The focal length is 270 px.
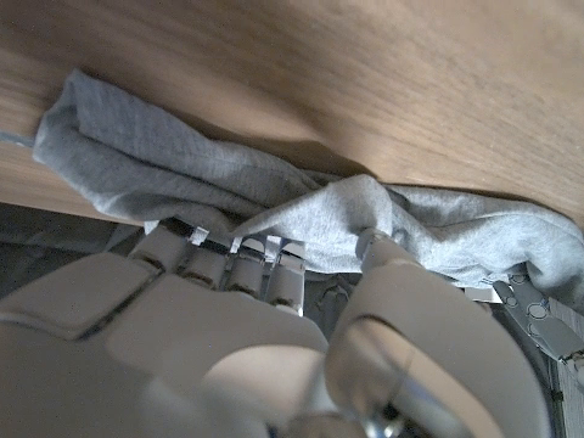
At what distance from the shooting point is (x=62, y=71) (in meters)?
0.098

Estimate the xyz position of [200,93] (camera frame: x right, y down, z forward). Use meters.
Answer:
(-0.038, -0.047, 0.107)

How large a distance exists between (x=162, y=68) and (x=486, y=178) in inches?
6.83

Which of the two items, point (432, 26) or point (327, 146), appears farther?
point (327, 146)

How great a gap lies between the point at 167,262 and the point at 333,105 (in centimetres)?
8.5

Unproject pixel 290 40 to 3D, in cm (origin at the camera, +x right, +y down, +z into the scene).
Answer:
(-0.1, -5.1, 8.5)

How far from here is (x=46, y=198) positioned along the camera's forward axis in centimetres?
28.3

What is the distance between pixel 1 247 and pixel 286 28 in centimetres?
44.7

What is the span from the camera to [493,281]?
25.1 centimetres

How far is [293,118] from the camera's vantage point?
12.0cm

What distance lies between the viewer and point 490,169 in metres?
0.155

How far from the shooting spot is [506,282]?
0.255 m

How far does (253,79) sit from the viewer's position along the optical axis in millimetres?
100

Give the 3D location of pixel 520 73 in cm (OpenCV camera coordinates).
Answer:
(7.1, -4.2, 9.4)

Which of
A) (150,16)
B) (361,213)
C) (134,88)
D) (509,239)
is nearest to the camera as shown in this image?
(150,16)

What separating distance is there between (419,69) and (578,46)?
0.128 ft

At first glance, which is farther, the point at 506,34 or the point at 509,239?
the point at 509,239

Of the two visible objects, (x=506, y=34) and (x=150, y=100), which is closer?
(x=506, y=34)

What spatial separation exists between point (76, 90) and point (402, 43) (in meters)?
0.111

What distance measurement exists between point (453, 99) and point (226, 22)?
83mm

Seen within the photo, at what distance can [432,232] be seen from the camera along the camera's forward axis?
164 millimetres

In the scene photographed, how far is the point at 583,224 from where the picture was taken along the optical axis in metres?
0.209

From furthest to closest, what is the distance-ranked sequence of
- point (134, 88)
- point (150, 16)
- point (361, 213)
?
point (361, 213) → point (134, 88) → point (150, 16)
